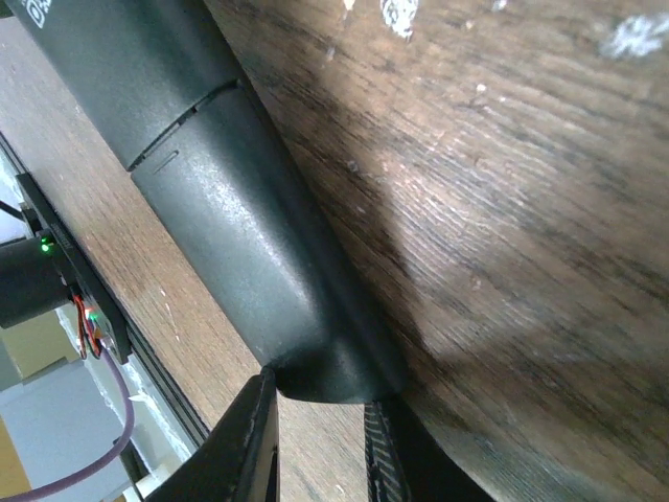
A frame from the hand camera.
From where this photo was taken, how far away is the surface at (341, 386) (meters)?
About 0.081 meters from the camera.
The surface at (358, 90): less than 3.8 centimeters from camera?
No.
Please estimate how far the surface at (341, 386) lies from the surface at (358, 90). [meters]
Roughly 0.055 meters.
